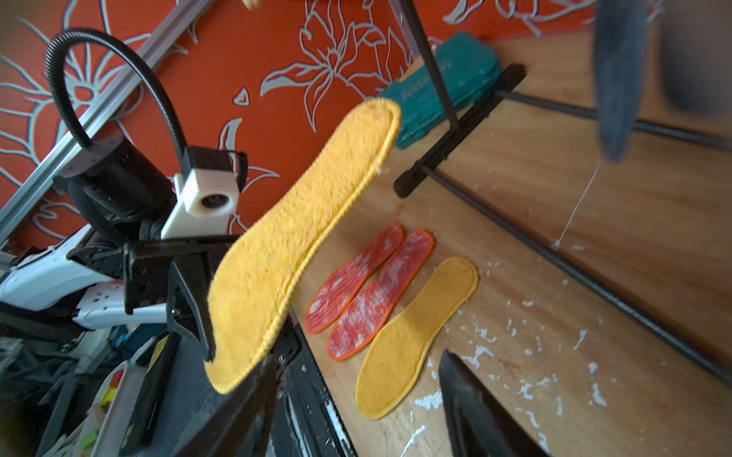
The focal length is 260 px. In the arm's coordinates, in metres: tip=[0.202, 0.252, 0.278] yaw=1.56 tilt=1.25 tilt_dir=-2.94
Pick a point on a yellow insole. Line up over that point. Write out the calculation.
Yellow insole: pixel (263, 265)
Spot straight below the gripper: (497, 431)
Offset right in the image ≈ -0.079 m
Offset up in the image ≈ 0.068 m
Image right, in the arm's axes = (cos(yaw), sin(yaw)) = (cos(1.56), sin(1.56)) = (0.011, 1.000)
Image up, in the arm's axes = (-sin(yaw), cos(yaw)) = (-1.000, 0.011)
Move = offset right * image right + offset up * image up = -0.079 * (0.011, 1.000) + 0.068 * (-1.000, 0.011) = (-0.069, -0.078) m
Goal = tip + move = (0.202, 0.252) + (-0.069, -0.078) = (0.133, 0.174) m
Distance to move = sqrt((-0.069)^2 + (-0.078)^2) = 0.104 m
Lined up before moving (within 0.02 m)? 0.104 >= 0.02, so no
